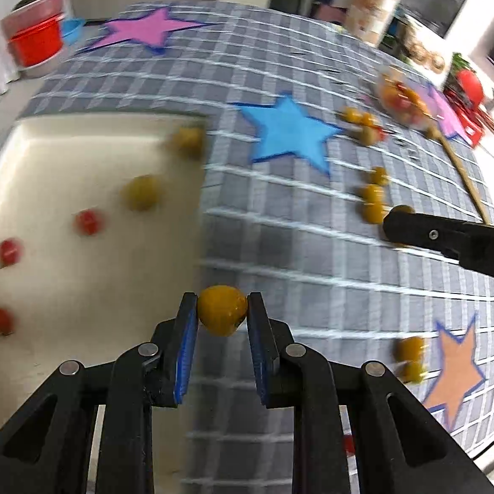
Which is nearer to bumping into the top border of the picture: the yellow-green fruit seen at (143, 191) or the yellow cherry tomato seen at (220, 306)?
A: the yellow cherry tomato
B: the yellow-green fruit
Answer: B
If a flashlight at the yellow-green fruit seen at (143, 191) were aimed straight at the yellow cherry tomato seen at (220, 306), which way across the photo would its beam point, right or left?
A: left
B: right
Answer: B
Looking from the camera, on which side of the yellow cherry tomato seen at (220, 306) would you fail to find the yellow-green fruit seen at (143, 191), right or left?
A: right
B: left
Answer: A
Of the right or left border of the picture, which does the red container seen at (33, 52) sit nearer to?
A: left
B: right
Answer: A
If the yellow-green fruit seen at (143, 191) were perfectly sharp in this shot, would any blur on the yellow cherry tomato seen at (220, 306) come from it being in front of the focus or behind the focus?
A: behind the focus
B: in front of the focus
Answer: B
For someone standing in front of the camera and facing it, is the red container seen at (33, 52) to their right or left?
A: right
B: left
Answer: A
